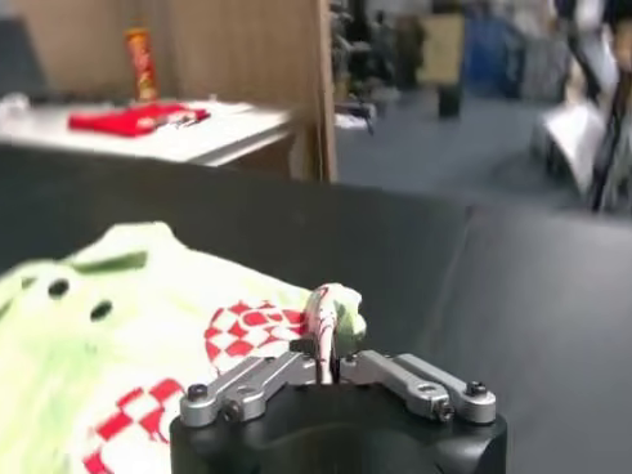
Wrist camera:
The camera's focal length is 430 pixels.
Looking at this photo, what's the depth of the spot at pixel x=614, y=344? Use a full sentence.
The z-distance from the camera to the spot at pixel x=614, y=344 is 8.7 inches.
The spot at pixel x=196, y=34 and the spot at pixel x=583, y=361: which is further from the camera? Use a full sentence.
Of the spot at pixel x=196, y=34 and the spot at pixel x=583, y=361, the one with the larger depth is the spot at pixel x=196, y=34.
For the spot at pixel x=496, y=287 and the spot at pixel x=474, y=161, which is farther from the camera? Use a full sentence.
Checking the spot at pixel x=496, y=287 against the spot at pixel x=474, y=161, the farther from the camera turns out to be the spot at pixel x=474, y=161.
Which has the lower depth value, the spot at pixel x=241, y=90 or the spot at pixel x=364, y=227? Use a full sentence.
Depth-wise, of the spot at pixel x=241, y=90 and the spot at pixel x=364, y=227, the nearer is the spot at pixel x=364, y=227.
